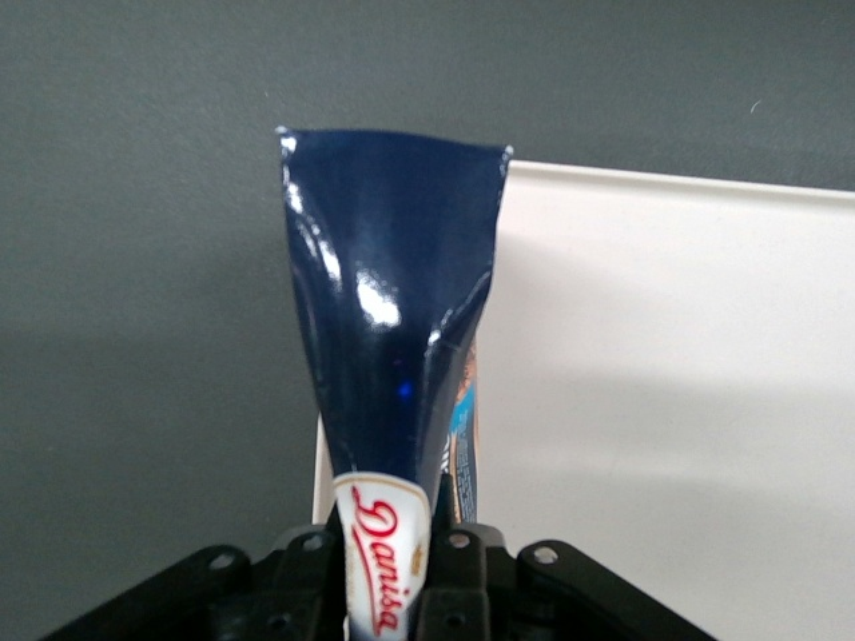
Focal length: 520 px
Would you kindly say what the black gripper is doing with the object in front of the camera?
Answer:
The gripper is holding the object between its fingers.
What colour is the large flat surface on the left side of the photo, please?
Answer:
Dark grey
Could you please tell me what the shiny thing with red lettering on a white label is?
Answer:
A Danisa packet
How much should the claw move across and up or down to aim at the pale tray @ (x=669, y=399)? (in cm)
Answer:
12.1 centimetres right, 0.7 centimetres up
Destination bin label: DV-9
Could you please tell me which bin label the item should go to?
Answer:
DV-9
